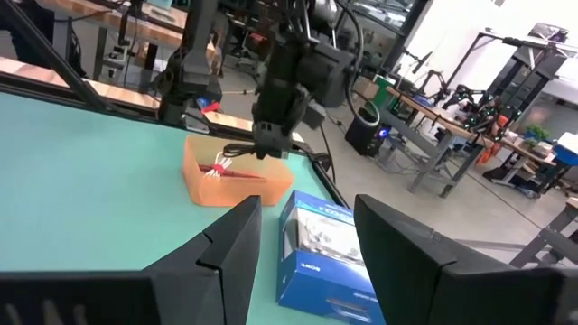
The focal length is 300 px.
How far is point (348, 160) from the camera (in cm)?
314.3
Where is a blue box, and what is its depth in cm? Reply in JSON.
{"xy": [315, 253], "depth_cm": 39.0}
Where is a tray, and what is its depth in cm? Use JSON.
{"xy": [234, 181], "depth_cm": 46.5}
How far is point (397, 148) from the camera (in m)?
3.61
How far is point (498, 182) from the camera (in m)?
4.79
